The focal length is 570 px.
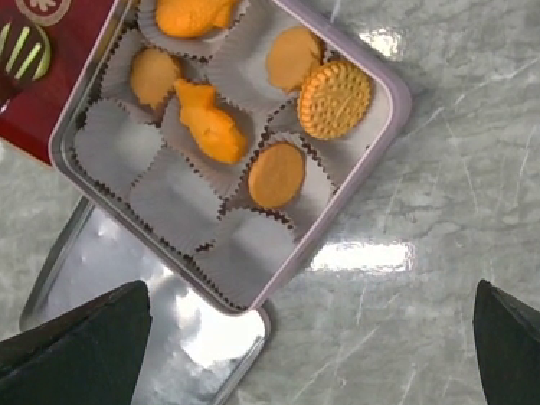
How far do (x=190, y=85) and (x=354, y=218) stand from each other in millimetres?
137

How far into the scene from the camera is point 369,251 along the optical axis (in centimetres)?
38.1

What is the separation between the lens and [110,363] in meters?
0.13

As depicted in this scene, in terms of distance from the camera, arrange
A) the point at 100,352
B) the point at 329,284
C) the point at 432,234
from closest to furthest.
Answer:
the point at 100,352
the point at 432,234
the point at 329,284

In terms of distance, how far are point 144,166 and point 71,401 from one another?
13.08 inches

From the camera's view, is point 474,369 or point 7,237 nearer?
point 474,369

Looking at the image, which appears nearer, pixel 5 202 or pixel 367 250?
pixel 367 250

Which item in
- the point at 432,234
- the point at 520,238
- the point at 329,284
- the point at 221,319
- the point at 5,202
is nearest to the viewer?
the point at 520,238

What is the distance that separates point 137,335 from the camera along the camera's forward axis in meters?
0.14

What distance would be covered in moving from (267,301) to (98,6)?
0.811 feet

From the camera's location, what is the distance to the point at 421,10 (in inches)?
13.38

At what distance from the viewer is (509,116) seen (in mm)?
329

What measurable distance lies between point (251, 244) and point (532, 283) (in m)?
0.19

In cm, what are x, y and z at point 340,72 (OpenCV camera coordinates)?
(4.1, -7.5, 32.8)

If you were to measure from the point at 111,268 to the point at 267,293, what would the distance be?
0.547 feet

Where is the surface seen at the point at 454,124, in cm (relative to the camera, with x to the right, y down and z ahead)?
(11.4, -4.8, 34.4)

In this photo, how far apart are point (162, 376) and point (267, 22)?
0.29 m

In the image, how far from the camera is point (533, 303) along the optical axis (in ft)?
1.12

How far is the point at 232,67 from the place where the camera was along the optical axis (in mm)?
373

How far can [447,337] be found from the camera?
370mm

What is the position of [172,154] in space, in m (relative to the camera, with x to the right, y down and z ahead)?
(-0.066, -0.032, 0.400)

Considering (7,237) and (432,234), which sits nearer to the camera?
(432,234)

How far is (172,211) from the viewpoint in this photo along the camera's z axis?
0.42m
